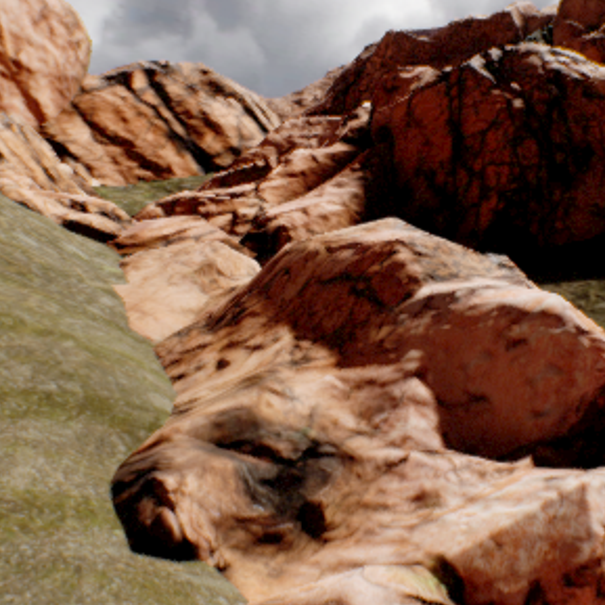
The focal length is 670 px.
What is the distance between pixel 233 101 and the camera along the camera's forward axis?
202ft

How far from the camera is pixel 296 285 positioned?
1808 centimetres

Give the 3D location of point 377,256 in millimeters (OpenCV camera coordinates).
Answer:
(2005, -1224, 16854)

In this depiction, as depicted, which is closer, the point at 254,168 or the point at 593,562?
the point at 593,562

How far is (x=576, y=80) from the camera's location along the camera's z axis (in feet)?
112

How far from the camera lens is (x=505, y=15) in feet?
240

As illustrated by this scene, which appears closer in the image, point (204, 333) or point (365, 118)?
point (204, 333)

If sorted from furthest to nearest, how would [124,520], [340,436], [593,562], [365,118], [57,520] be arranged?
[365,118]
[340,436]
[124,520]
[57,520]
[593,562]

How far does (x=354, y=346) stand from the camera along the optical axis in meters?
15.4

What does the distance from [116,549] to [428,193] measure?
28.7 m

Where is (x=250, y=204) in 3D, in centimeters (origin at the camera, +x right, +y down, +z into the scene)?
(-260, -545, 3636)

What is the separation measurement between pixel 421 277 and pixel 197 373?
5.98 m

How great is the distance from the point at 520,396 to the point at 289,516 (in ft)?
15.7

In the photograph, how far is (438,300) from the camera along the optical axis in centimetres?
1506

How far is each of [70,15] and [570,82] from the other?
133 ft

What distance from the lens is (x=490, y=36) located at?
73413mm

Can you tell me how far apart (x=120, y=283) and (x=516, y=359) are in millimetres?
15611

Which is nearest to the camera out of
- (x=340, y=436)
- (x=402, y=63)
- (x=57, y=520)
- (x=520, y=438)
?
(x=57, y=520)

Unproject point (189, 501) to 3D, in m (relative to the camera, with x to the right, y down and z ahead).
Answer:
(-1.67, 3.04, 10.99)

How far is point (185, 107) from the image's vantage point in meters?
57.4

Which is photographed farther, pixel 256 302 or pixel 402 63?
pixel 402 63

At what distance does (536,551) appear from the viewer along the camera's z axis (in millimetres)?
9783

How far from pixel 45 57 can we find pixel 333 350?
4564 centimetres
